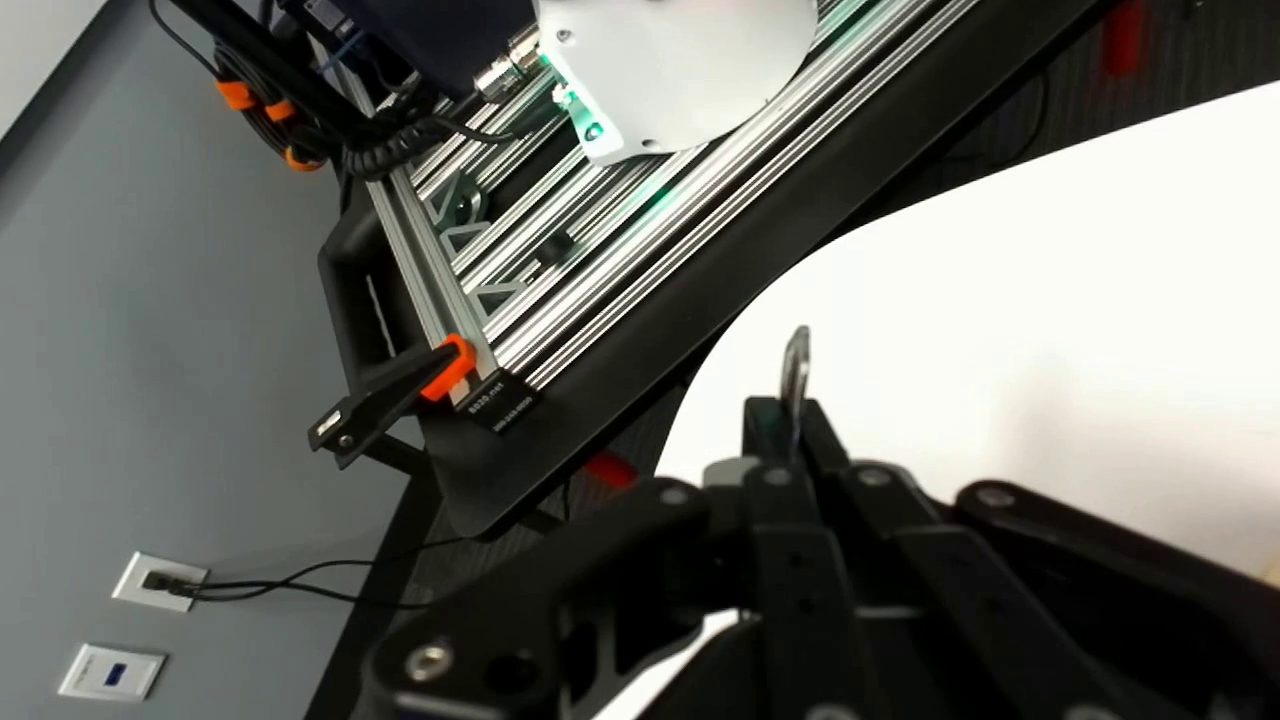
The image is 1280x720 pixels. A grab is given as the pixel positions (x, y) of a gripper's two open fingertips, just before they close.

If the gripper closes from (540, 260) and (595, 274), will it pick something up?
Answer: Yes

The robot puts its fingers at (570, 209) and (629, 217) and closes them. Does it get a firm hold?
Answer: No

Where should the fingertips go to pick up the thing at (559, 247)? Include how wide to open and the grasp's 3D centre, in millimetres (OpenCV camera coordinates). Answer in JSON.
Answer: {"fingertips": [[567, 285], [577, 236]], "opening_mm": 34, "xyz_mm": [-42, -59, 420]}

